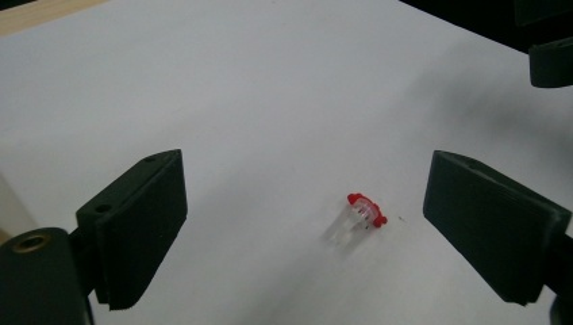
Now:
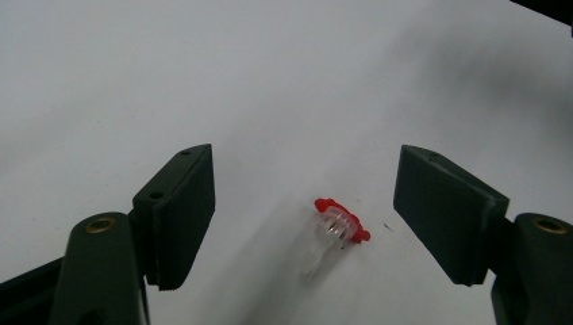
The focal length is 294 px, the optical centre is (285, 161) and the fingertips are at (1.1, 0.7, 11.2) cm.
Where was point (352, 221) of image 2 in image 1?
[374, 208]
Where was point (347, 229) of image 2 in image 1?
[371, 214]
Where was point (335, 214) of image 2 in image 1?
[362, 203]
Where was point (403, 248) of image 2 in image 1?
[412, 233]
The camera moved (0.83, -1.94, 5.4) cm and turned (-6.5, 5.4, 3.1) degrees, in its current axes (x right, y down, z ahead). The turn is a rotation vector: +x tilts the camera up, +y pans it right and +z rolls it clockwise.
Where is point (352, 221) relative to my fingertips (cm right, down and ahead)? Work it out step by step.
Match in image 1: (374, 208)
Lens distortion: small
With the camera's turn undone = (374, 208) rotated by (6.5, -5.4, -3.1) degrees = (345, 170)
Disparity in y = 170 - 221 = -51 px
Pixels from centre = 170 - 161 = 9 px
Depth = (focal length × move down - pixels from centre × move ahead) / disparity = (294 × (-1.94) - 9 × 5.4) / (-51) = (-570.36 - 48.6) / (-51) = -618.96 / (-51) = 12.1 cm
Right of the camera = (x - centre x) × depth / focal length = (352 - 285) × 12.1 / 294 = 2.8 cm
Down from the camera = (y - centre y) × depth / focal length = (221 - 161) × 12.1 / 294 = 2.5 cm
Offset = (right, down, depth) - fingertips = (2.8, 2.5, 12.1) - (1.1, 0.7, 11.2) = (1.7, 1.8, 0.9) cm
Is that point where the fingertips would close? no
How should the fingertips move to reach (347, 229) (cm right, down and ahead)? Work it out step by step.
Match in image 1: (371, 214)
Lens distortion: small
With the camera's turn undone = (371, 214) rotated by (6.5, -5.4, -3.1) degrees = (342, 175)
Disparity in y = 175 - 229 = -54 px
Pixels from centre = 175 - 161 = 14 px
Depth = (focal length × move down - pixels from centre × move ahead) / disparity = (294 × (-1.94) - 14 × 5.4) / (-54) = (-570.36 - 75.6) / (-54) = -645.96 / (-54) = 12.0 cm
Right of the camera = (x - centre x) × depth / focal length = (347 - 285) × 12.0 / 294 = 2.5 cm
Down from the camera = (y - centre y) × depth / focal length = (229 - 161) × 12.0 / 294 = 2.8 cm
Offset = (right, down, depth) - fingertips = (2.5, 2.8, 12.0) - (1.1, 0.7, 11.2) = (1.4, 2.1, 0.8) cm
Is that point where the fingertips would close? no
